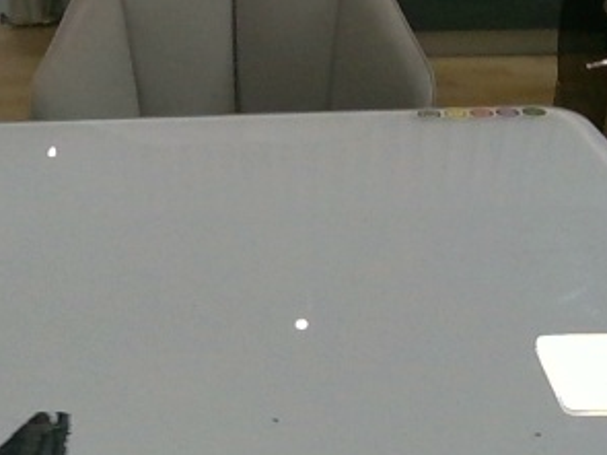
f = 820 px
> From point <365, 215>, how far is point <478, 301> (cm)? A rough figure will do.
15cm
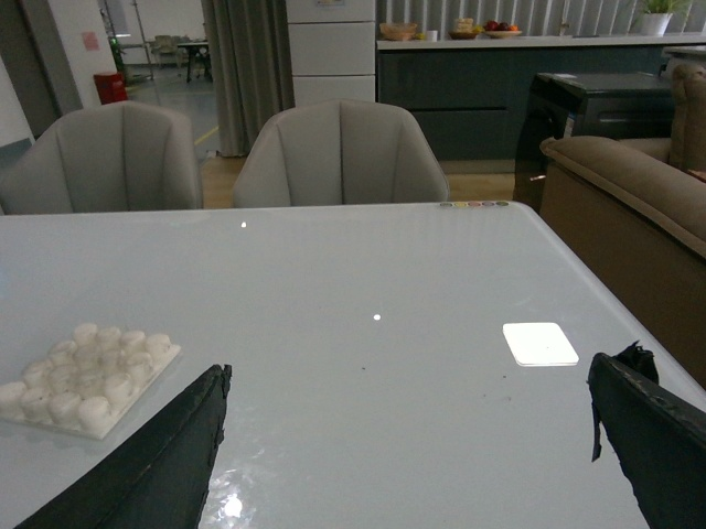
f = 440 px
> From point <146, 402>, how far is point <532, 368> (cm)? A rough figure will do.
40cm
